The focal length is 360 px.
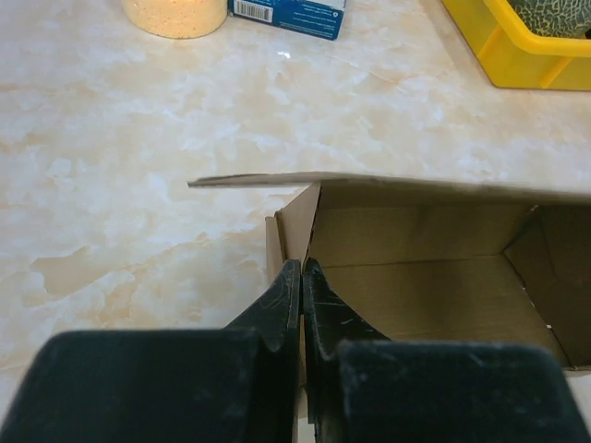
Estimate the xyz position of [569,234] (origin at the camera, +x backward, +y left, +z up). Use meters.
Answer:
(-0.211, -0.159, -0.008)

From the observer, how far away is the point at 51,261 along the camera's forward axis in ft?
0.70

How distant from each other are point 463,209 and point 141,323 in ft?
0.66

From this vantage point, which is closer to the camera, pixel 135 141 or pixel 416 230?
pixel 416 230

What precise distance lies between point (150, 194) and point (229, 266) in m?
0.08

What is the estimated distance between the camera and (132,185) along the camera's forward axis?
0.812 feet

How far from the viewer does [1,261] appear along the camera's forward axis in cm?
20.7

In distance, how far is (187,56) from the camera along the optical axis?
12.73 inches

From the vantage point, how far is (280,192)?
0.870ft

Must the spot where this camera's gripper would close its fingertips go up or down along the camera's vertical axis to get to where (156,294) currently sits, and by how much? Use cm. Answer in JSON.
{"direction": "down", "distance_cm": 2.4}

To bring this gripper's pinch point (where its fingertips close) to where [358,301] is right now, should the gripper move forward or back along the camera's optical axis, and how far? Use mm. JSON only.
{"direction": "forward", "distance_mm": 85}

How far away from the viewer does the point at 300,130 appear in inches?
11.82

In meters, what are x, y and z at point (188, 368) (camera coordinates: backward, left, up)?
(-0.032, 0.010, -0.013)

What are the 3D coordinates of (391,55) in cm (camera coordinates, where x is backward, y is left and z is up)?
(-37.8, -9.7, 17.5)

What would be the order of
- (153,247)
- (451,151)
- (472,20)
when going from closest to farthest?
1. (153,247)
2. (451,151)
3. (472,20)

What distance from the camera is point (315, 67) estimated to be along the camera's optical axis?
346 mm

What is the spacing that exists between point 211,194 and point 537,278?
0.23m

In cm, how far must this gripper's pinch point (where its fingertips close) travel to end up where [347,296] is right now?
9.5

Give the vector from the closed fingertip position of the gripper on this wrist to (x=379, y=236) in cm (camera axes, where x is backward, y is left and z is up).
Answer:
(-7.9, -4.9, 1.0)

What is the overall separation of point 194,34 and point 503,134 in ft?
1.01

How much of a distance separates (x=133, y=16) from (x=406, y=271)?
0.32m

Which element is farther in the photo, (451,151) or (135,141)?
(451,151)

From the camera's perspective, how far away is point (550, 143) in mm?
348

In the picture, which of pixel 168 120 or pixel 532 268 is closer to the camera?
pixel 532 268

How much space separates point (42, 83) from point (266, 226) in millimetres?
214

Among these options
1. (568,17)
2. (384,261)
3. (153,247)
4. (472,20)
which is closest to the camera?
(153,247)

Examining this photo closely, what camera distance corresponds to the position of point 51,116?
26.5 cm
